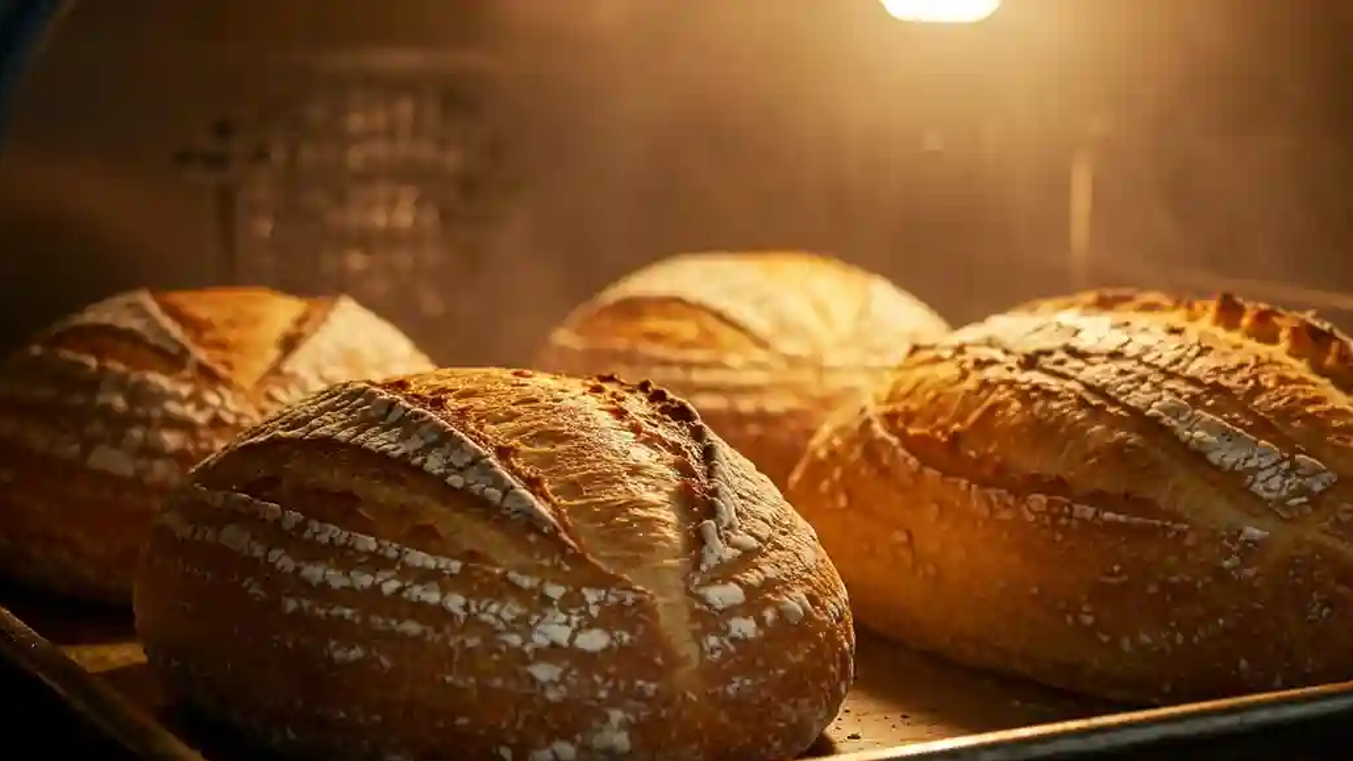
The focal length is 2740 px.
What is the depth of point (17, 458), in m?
0.922
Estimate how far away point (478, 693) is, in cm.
73.4
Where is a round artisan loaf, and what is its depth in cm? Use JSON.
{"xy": [495, 585], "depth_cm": 74.4}
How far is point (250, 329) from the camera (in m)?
0.975
